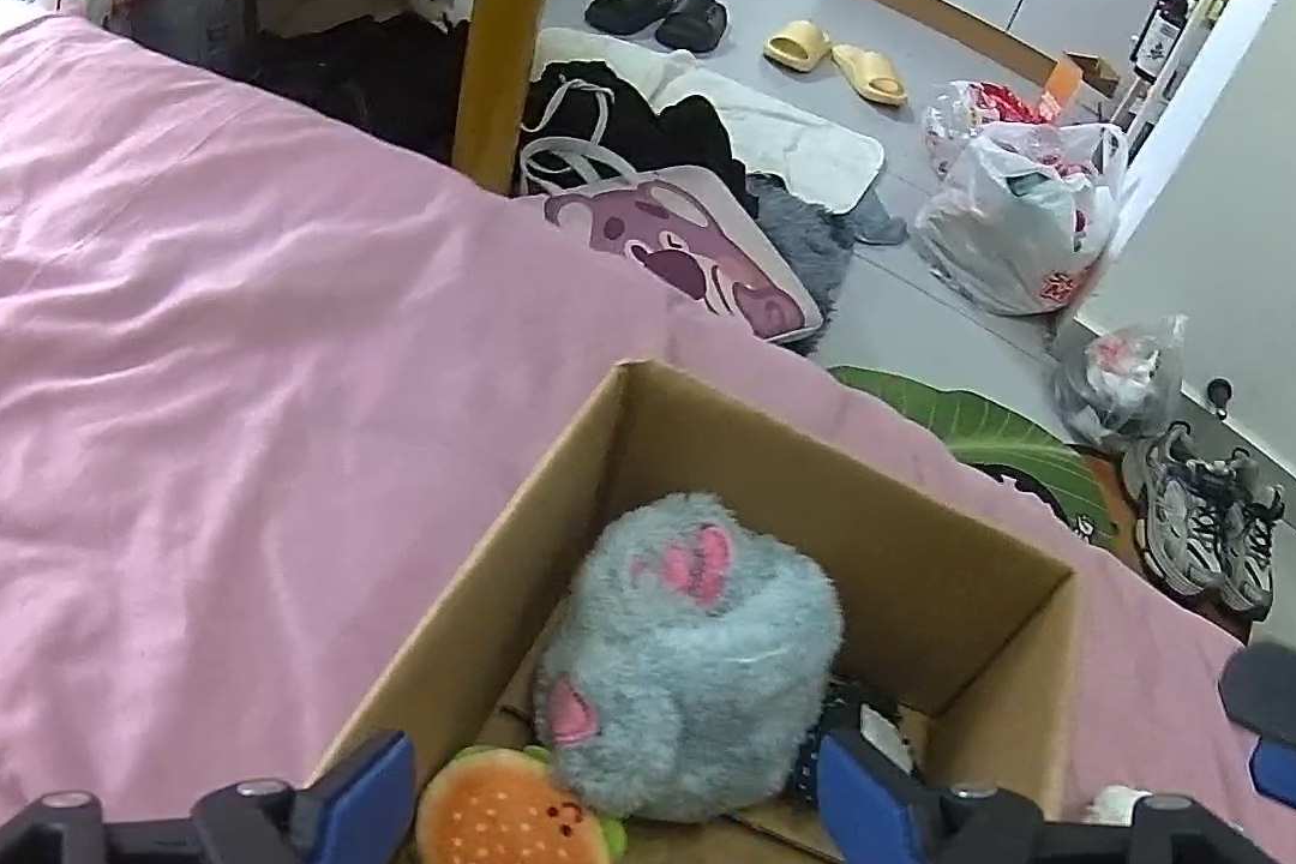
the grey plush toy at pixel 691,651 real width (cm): 7.6
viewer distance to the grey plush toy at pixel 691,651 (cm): 23.0
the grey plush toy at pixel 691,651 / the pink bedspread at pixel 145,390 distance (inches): 9.8
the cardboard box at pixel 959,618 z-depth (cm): 26.9
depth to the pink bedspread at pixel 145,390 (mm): 327
